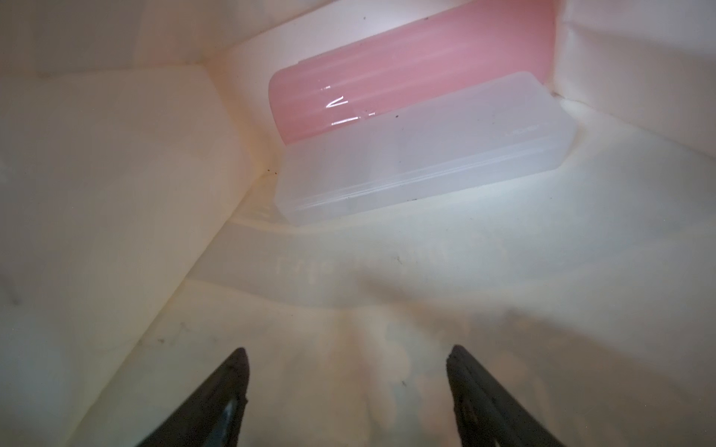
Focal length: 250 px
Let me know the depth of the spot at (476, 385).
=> 76 mm
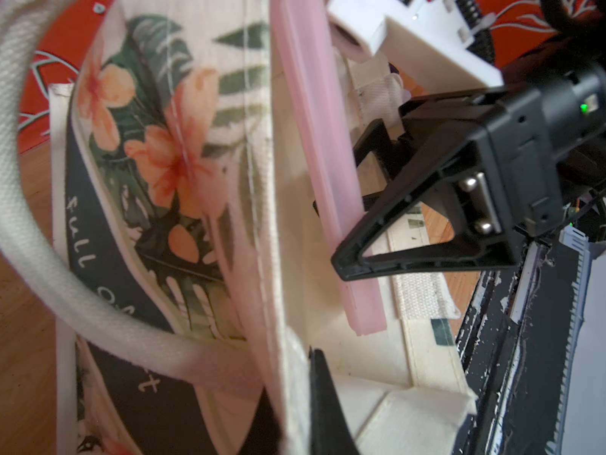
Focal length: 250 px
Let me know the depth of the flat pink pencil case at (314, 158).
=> 115 mm
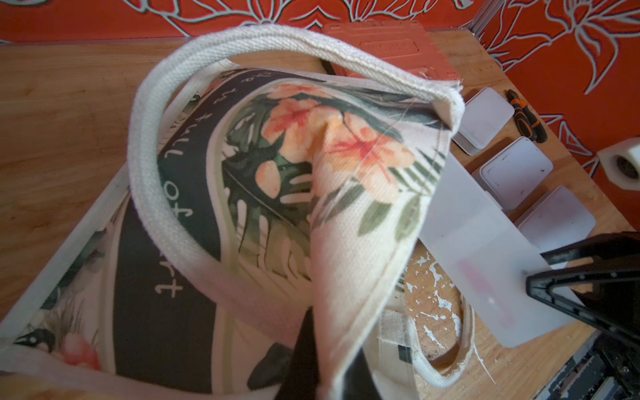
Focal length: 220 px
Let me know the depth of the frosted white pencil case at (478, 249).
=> 212 mm
